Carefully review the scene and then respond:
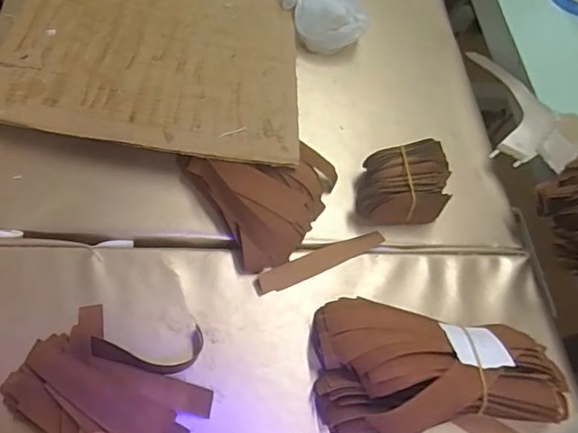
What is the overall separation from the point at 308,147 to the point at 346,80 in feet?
0.371

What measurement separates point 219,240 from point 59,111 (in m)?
0.190

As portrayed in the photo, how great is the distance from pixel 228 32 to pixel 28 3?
0.221m

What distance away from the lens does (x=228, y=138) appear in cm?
44.3

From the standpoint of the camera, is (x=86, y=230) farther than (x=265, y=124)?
No

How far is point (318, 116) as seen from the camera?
51.0 centimetres

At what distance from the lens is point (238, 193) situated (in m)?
0.428

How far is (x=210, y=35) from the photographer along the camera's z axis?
19.81 inches

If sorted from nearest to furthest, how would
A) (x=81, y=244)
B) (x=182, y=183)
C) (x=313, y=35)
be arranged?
(x=81, y=244), (x=182, y=183), (x=313, y=35)

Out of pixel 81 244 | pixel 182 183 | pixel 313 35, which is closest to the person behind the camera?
pixel 81 244

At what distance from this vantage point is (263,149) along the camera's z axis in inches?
17.38

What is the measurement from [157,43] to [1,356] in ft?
1.065

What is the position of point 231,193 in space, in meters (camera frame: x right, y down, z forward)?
(-0.050, -0.021, 0.429)

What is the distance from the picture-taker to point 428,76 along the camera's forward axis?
0.556 m

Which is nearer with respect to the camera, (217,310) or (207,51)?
(217,310)

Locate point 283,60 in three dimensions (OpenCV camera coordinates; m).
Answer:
(-0.006, -0.161, 0.505)

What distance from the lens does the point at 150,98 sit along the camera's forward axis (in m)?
0.449

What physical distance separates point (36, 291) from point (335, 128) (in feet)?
1.042

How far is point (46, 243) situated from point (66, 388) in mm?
119

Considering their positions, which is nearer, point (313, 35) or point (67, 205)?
point (67, 205)

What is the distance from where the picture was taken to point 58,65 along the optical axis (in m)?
0.445

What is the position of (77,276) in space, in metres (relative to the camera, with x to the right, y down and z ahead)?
(-0.172, 0.050, 0.389)

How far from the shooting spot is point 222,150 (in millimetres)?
436
